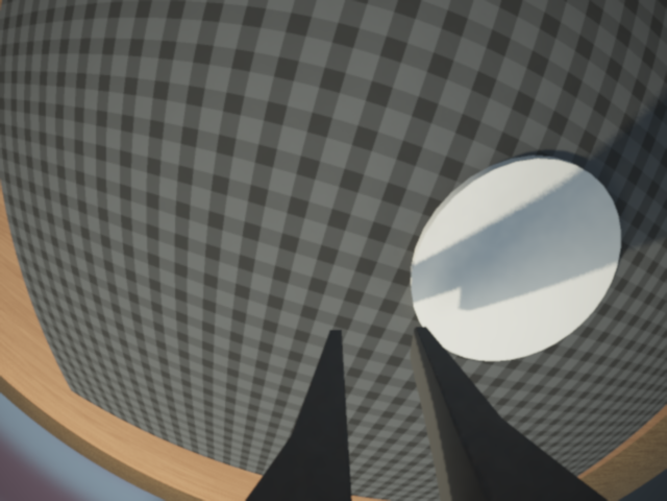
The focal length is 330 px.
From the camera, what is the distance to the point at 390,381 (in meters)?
0.143

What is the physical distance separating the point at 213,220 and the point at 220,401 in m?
0.116

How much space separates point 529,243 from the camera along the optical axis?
0.319 ft

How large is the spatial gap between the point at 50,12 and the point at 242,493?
0.397 m

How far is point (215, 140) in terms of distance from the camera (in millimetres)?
97

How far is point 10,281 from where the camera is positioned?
0.157m

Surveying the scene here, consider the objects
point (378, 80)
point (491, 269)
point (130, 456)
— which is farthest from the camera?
point (130, 456)

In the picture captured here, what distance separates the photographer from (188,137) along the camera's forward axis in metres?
0.097

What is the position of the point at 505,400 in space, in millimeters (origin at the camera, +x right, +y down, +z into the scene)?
(90, 78, 144)

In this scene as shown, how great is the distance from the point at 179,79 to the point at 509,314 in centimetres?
14.3

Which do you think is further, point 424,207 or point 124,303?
point 124,303

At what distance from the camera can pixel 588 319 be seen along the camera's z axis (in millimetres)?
114

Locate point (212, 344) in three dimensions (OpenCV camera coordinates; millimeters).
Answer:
(-58, 45, 145)

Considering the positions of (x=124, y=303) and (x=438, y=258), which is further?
(x=124, y=303)

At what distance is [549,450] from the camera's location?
0.567 ft

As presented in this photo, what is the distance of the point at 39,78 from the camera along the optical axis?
87mm

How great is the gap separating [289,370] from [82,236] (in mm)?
118
